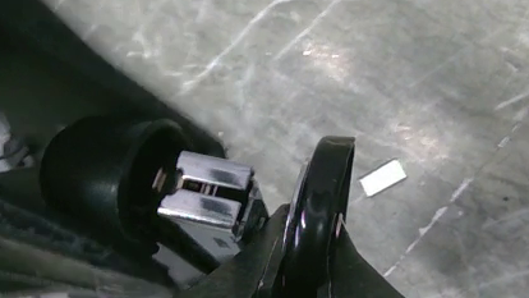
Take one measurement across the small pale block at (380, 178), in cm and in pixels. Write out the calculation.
Physical size ≈ 2.7 cm
Endpoints: (363, 187), (403, 167)
Size in the image = √((403 − 363)² + (187 − 167)²) = 45 px
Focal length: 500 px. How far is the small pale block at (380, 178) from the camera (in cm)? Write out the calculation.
Depth = focal length × physical size / size in the image = 500 × 2.7 / 45 = 30.0 cm
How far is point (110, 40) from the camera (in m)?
0.406
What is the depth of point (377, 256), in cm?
30.2
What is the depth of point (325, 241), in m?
0.104
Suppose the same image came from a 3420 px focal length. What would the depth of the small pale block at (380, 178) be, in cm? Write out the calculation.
Depth = focal length × physical size / size in the image = 3420 × 2.7 / 45 = 205.2 cm
